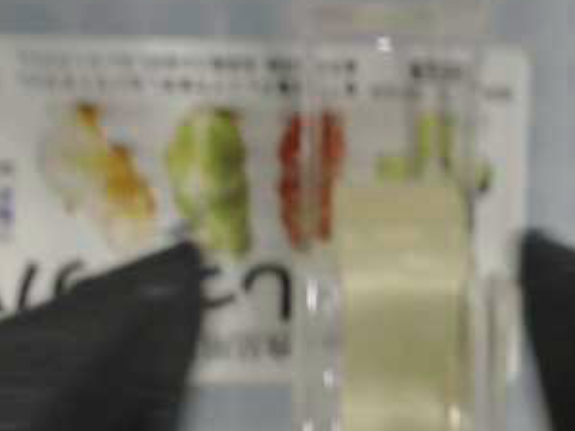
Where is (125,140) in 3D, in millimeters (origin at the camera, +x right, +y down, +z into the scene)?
(-24, -11, 188)

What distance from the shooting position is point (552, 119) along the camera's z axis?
0.624 feet

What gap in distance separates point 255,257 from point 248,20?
0.120 feet

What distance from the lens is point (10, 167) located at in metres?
0.189

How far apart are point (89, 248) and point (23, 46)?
0.105 ft

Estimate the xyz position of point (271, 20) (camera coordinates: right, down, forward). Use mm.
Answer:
(-2, -30, 185)

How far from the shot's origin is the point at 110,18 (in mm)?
187

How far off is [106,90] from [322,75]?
0.033m

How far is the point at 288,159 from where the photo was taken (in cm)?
18.8

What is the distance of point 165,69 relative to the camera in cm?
18.6

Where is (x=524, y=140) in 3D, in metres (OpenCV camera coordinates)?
(0.036, -0.011, 0.185)

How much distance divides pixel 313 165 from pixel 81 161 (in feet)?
0.116

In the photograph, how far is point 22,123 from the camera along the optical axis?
0.617 feet

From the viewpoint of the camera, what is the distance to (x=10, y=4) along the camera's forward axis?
18.7cm

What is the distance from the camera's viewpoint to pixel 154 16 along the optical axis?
186 millimetres

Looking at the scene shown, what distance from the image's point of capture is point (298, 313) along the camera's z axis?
19.4 cm

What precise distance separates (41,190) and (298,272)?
1.62 inches
